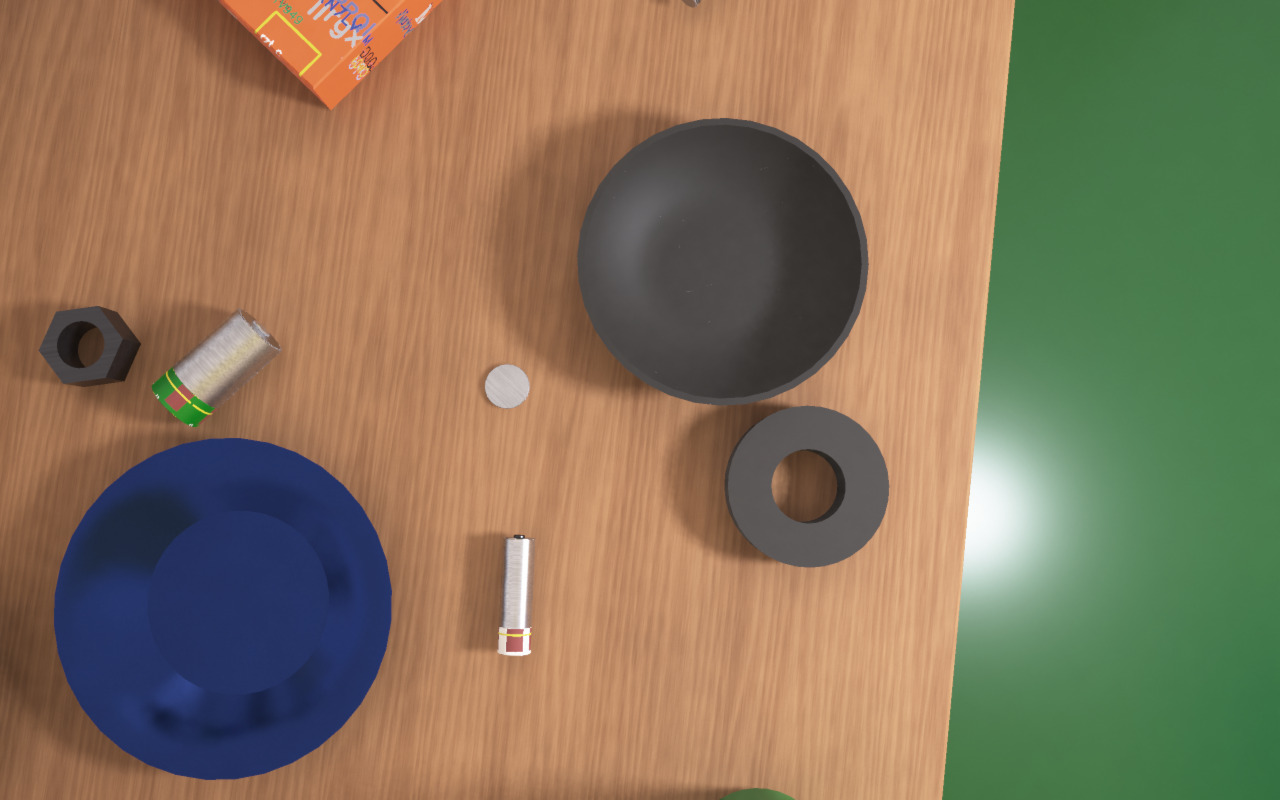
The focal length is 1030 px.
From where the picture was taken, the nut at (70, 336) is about 460 mm away.
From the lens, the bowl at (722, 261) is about 468 mm away.
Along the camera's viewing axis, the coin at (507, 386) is 465 mm out.
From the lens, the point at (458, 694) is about 457 mm away.
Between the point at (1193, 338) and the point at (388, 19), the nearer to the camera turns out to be the point at (388, 19).
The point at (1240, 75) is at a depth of 1121 mm.
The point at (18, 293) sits 470 mm from the camera.
